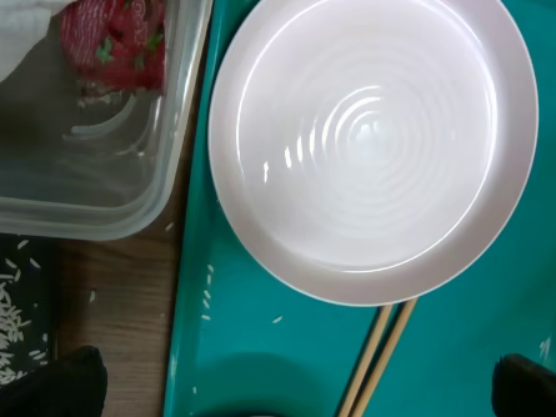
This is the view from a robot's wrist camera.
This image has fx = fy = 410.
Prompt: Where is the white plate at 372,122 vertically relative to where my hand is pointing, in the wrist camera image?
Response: Offset is 2.3 centimetres up.

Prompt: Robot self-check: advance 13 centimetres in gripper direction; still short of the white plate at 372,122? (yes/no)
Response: yes

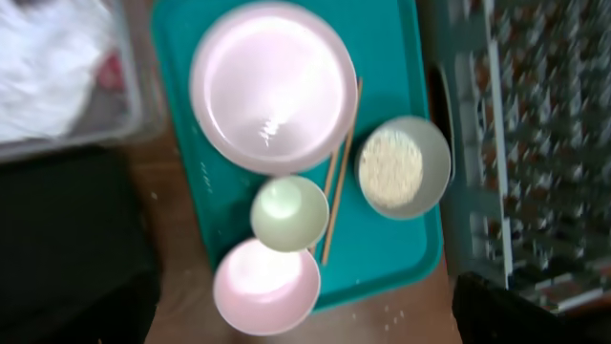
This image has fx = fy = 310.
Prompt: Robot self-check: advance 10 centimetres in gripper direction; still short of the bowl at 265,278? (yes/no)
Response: yes

